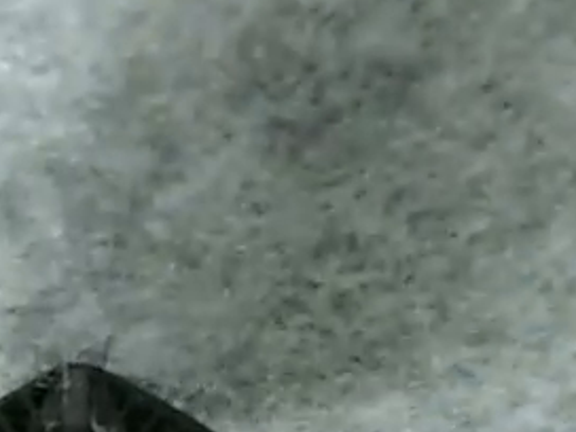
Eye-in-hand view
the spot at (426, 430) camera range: 5.0 in
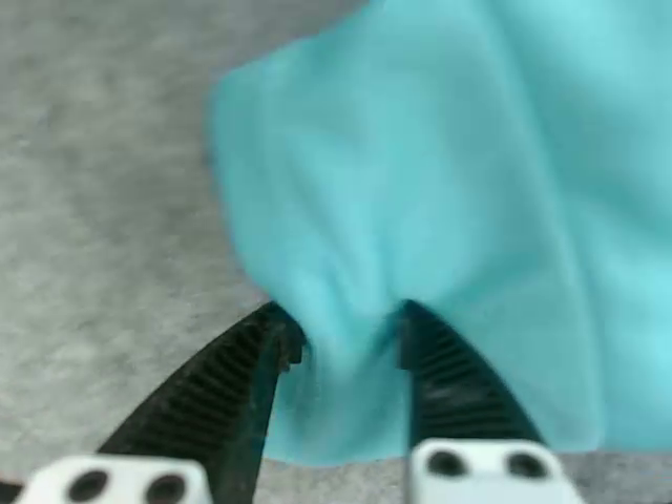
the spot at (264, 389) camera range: 4.1 in
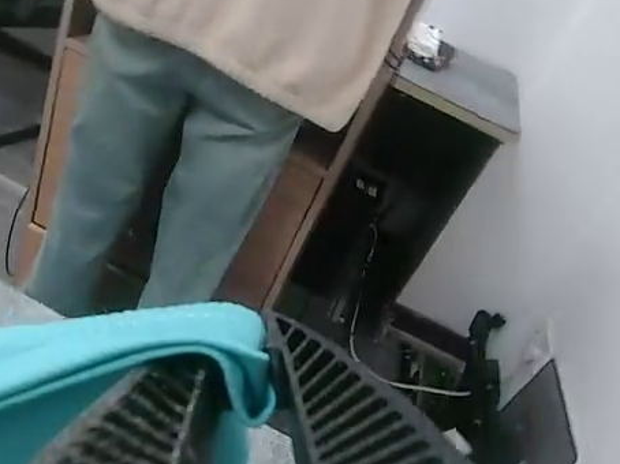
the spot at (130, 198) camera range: 36.7 in
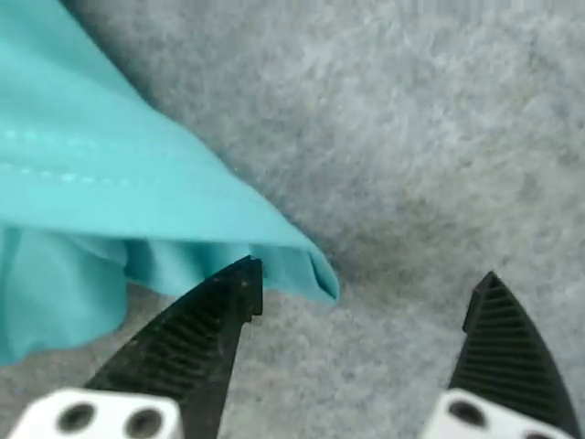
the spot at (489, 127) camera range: 4.4 in
